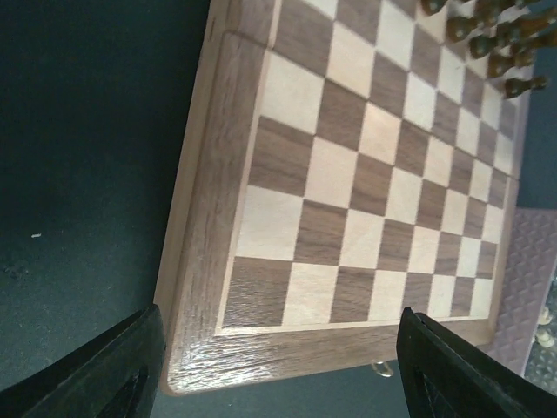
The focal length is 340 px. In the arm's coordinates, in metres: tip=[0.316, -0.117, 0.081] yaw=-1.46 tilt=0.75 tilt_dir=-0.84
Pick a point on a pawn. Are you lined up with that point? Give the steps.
Pawn: pixel (499, 64)
Spot straight below the gripper: (210, 291)
Gap right in the picture: about 0.232 m
Gap up in the picture: about 0.137 m
Picture right, in the arm's axes = (cos(yaw), sin(yaw)) = (cos(-1.46), sin(-1.46)) = (0.111, -0.994)
Picture up, in the arm's axes = (-sin(yaw), cos(yaw)) = (0.994, 0.111)
Move = gap right * picture right + gap up * picture up = 0.232 * (0.111, -0.994) + 0.137 * (0.994, 0.111) = (0.162, -0.215) m
New position = tip + move = (0.316, -0.117) + (0.162, -0.215) = (0.478, -0.332) m
Length of the move = sqrt(0.162^2 + (-0.215)^2) = 0.269 m
Lined up (within 0.02 m)? 0.269 >= 0.02, so no
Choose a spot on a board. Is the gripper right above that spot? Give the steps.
Board: pixel (349, 171)
Spot straight below the gripper: (210, 291)
Gap right in the picture: about 0.075 m
Gap up in the picture: about 0.049 m
Picture right, in the arm's axes = (cos(yaw), sin(yaw)) = (cos(-1.46), sin(-1.46)) = (0.111, -0.994)
Picture up, in the arm's axes = (-sin(yaw), cos(yaw)) = (0.994, 0.111)
Move = gap right * picture right + gap up * picture up = 0.075 * (0.111, -0.994) + 0.049 * (0.994, 0.111) = (0.057, -0.069) m
New position = tip + move = (0.316, -0.117) + (0.057, -0.069) = (0.373, -0.186) m
Length of the move = sqrt(0.057^2 + (-0.069)^2) = 0.089 m
Lined up (within 0.02 m)? 0.089 >= 0.02, so no
